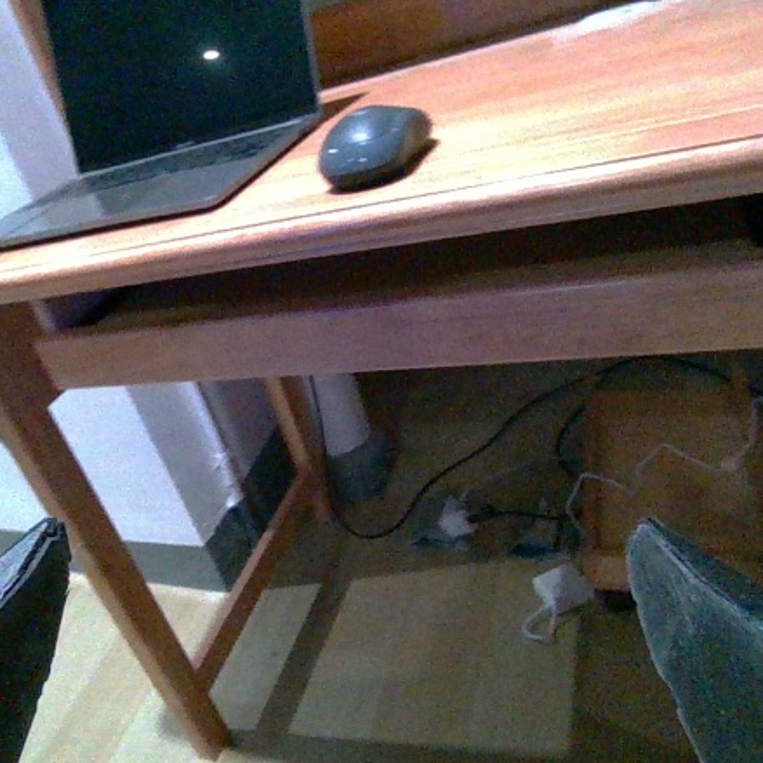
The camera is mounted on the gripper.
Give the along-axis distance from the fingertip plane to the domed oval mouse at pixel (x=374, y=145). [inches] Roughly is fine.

About 13 in.

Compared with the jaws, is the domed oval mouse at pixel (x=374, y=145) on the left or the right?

Right, no doubt.

